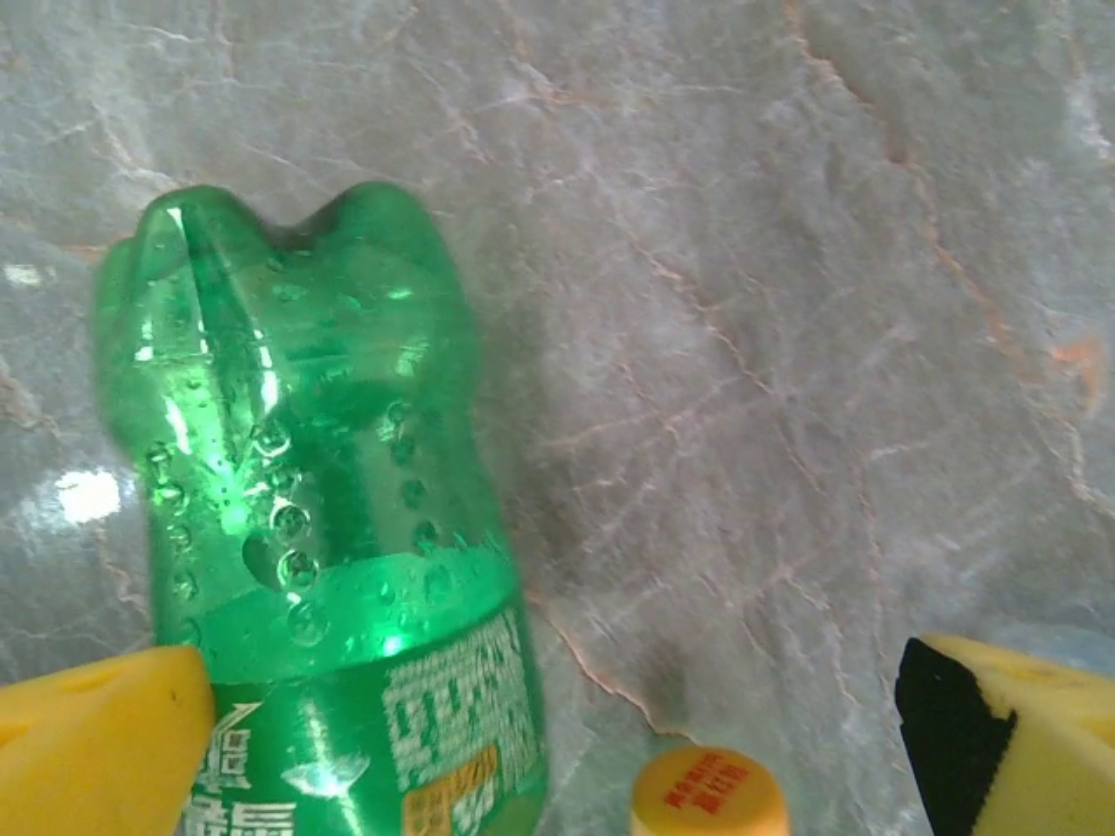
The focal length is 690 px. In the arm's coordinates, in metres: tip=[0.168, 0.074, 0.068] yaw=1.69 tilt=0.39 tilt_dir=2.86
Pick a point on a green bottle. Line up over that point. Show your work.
Green bottle: at (323, 521)
Where the gripper would land: (516, 548)
Error right in the image ≈ -0.032 m
Error up in the image ≈ 0.020 m
Image right, in the arm's axes = (cos(yaw), sin(yaw)) = (cos(1.69), sin(1.69)) = (-0.119, 0.993)
Image up, in the arm's axes = (-sin(yaw), cos(yaw)) = (-0.993, -0.119)
Move = error right · image right + error up · image up = -0.032 · (-0.119, 0.993) + 0.020 · (-0.993, -0.119) = (-0.016, -0.034) m
Target = tip + move = (0.168, 0.074) + (-0.016, -0.034) = (0.152, 0.040) m
Distance to move = √((-0.016)² + (-0.034)²) = 0.038 m
Lined up already (within 0.02 m)? 0.038 ≥ 0.02, so no
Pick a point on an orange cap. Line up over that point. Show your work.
Orange cap: at (704, 793)
Where the gripper would land: (516, 548)
Error right in the image ≈ 0.033 m
Error up in the image ≈ -0.042 m
Image right, in the arm's axes = (cos(yaw), sin(yaw)) = (cos(1.69), sin(1.69)) = (-0.119, 0.993)
Image up, in the arm's axes = (-sin(yaw), cos(yaw)) = (-0.993, -0.119)
Move = error right · image right + error up · image up = 0.033 · (-0.119, 0.993) + (-0.042) · (-0.993, -0.119) = (0.038, 0.038) m
Target = tip + move = (0.168, 0.074) + (0.038, 0.038) = (0.206, 0.112) m
Distance to move = √(0.038² + 0.038²) = 0.054 m
Lined up already (within 0.02 m)? 0.054 ≥ 0.02, so no
